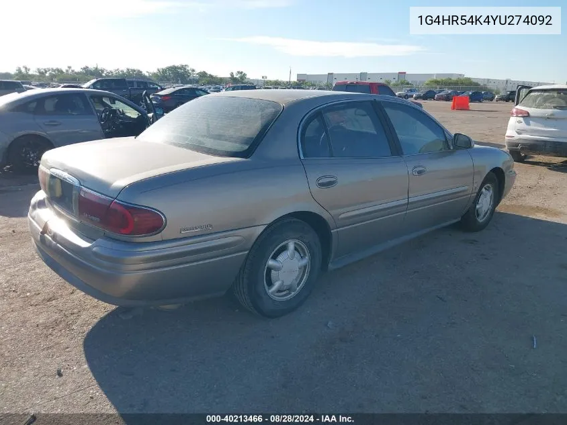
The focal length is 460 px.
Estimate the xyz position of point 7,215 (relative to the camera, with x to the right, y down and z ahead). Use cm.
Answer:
(-337, 3, 565)

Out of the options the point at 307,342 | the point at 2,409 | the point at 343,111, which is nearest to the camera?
the point at 2,409

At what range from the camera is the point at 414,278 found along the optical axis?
4095 mm

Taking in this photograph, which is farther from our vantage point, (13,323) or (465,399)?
(13,323)

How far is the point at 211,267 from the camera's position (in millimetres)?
2843

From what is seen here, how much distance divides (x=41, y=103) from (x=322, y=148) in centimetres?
602

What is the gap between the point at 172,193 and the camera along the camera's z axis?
2.65 m

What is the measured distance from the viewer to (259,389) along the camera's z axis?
8.56 ft

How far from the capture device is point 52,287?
147 inches

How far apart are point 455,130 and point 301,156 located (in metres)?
15.5

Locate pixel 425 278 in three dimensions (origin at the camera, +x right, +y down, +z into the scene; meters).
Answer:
(1.26, 0.58, 4.11)

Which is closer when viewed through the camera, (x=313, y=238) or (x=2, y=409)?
(x=2, y=409)

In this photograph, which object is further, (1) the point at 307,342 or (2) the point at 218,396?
(1) the point at 307,342

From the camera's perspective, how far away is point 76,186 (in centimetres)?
289

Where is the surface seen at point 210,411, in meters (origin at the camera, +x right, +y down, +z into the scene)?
(-0.38, 1.05, 2.44)

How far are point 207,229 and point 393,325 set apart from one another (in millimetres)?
1531

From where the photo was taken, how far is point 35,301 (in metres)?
3.50

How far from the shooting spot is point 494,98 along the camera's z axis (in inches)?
2396

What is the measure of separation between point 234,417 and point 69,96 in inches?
280

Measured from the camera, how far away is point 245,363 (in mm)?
2846

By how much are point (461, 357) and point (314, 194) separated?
1439mm

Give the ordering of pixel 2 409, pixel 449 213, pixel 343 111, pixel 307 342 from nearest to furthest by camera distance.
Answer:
pixel 2 409 → pixel 307 342 → pixel 343 111 → pixel 449 213

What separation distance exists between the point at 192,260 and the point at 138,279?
0.32 m
